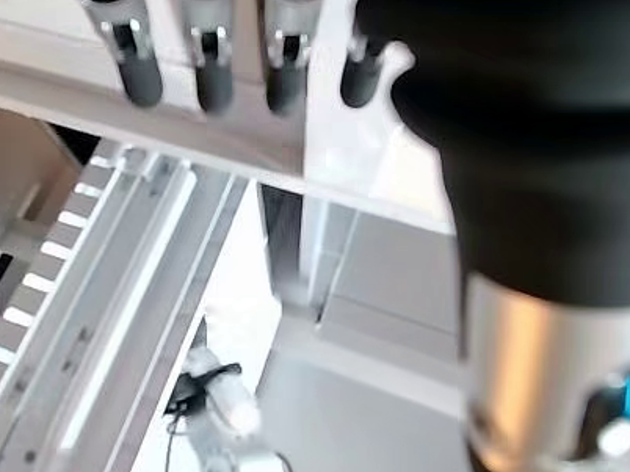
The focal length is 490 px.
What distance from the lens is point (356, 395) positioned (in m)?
1.02

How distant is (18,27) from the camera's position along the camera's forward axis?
29.2cm

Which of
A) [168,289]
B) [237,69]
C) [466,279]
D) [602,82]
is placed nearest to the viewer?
[602,82]

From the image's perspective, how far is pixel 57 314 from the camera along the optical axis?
0.38m

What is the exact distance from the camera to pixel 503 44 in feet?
0.19

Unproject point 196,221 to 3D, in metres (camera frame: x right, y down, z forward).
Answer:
(-0.105, -0.012, 0.423)

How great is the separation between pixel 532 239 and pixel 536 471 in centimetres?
5.6

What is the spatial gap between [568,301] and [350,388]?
1.00 meters

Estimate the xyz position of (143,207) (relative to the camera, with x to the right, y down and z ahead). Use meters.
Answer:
(-0.155, -0.025, 0.430)

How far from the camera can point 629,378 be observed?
0.270ft

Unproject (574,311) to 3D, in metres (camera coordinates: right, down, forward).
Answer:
(0.037, 0.011, 0.075)

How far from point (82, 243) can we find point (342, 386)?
738 mm

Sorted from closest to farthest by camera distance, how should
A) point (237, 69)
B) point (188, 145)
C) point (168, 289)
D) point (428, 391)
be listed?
point (237, 69)
point (188, 145)
point (168, 289)
point (428, 391)

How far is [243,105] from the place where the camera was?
0.28m

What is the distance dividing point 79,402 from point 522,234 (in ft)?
1.20

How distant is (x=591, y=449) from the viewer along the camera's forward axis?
9.2cm

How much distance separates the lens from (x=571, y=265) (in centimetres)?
6.9

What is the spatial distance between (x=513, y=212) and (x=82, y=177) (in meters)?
0.48

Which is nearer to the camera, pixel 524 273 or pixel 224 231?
pixel 524 273

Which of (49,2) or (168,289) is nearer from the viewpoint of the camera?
(49,2)

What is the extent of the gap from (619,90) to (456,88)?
1.7cm

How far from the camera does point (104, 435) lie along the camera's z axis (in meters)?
0.34
